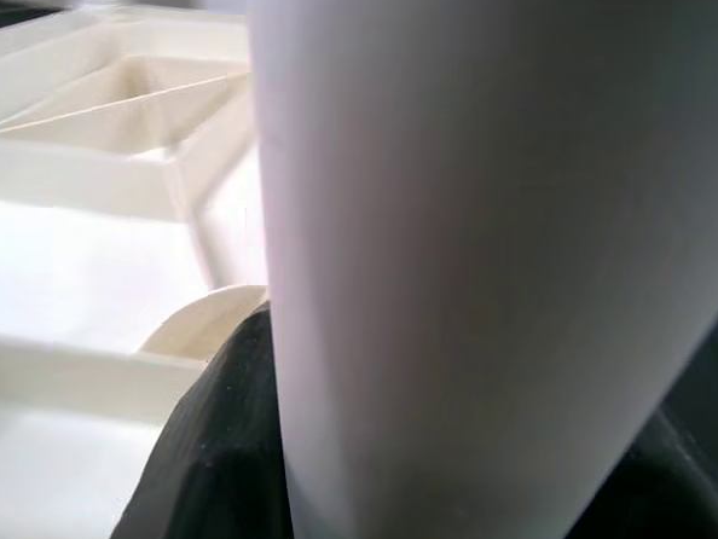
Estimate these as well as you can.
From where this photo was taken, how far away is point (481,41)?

43 millimeters

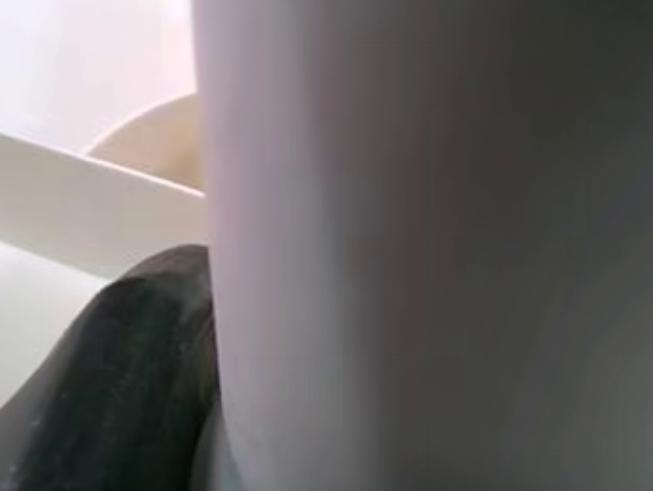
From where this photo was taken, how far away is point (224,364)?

61 millimeters

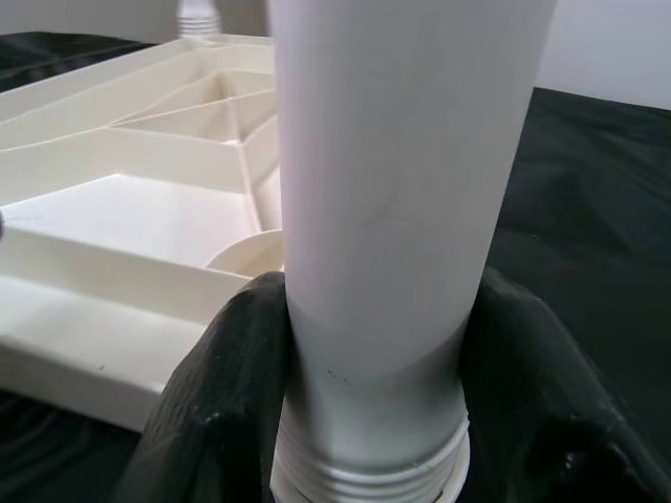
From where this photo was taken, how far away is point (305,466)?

85 millimeters

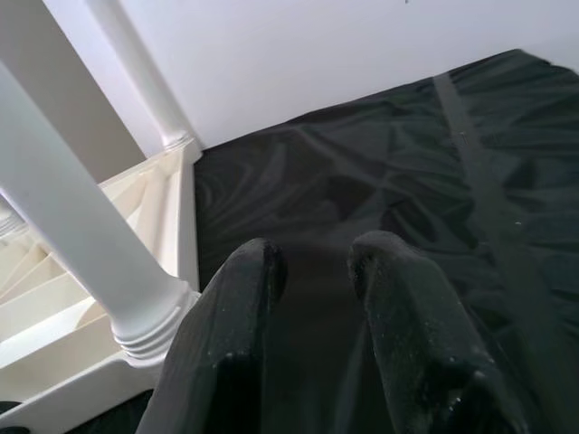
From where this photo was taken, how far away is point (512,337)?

161 millimeters

